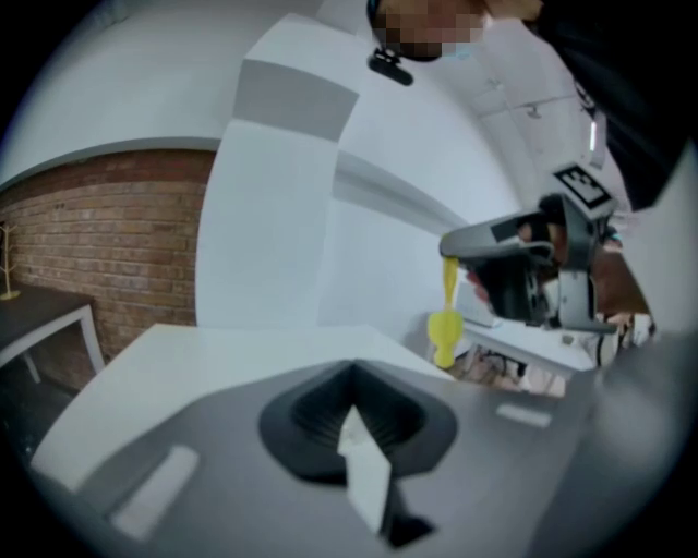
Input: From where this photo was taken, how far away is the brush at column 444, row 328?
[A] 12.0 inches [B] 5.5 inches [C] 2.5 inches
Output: B
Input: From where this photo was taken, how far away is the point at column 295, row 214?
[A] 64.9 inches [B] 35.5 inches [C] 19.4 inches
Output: C
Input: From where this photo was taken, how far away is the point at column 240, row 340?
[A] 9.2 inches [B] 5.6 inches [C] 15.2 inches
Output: C
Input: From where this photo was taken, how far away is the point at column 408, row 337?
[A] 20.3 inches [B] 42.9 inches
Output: B
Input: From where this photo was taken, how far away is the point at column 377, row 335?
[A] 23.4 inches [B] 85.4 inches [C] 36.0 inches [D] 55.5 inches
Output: A
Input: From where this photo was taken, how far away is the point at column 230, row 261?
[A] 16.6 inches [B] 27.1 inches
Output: A
